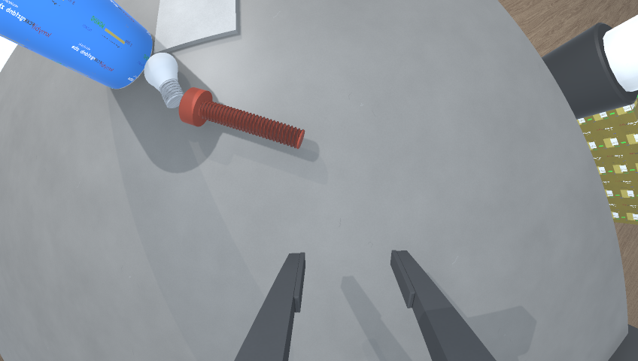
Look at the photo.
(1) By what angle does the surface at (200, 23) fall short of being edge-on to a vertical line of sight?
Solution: 90°
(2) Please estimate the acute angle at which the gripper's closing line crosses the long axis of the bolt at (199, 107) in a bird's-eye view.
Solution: 20°
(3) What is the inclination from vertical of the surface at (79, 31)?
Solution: 0°
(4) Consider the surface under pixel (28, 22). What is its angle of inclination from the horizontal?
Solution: 90°
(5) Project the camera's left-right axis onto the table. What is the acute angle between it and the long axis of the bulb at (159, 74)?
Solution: 57°
